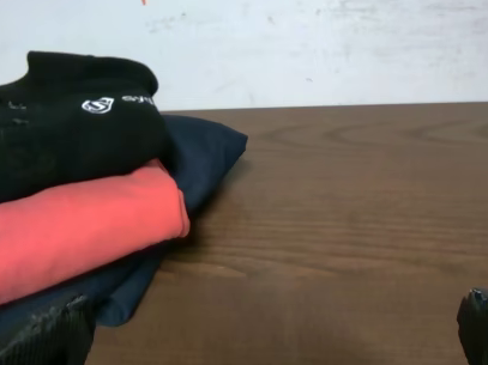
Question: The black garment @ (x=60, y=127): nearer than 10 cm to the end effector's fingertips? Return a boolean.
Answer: False

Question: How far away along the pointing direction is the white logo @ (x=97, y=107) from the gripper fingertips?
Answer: The forward offset of the white logo @ (x=97, y=107) from the gripper's fingertips along the gripper's pointing direction is 21.9 cm.

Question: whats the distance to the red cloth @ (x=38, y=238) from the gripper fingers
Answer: The distance separating the red cloth from the fingertips is 21.1 cm.

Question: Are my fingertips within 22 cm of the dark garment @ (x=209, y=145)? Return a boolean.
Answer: False

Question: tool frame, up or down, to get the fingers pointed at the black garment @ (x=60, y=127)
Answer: For pointing at the black garment @ (x=60, y=127), the required vertical shift in the gripper's own frame is down.

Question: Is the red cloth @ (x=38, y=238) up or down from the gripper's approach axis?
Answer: In the gripper frame, pointing straight at the red cloth @ (x=38, y=238) requires the gripper to move down.

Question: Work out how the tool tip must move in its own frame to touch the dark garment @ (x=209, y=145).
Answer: The fingertips will meet the dark garment @ (x=209, y=145) after a gripper-frame move of 6.8 cm to the left, 7.4 cm down and 29.3 cm forward.

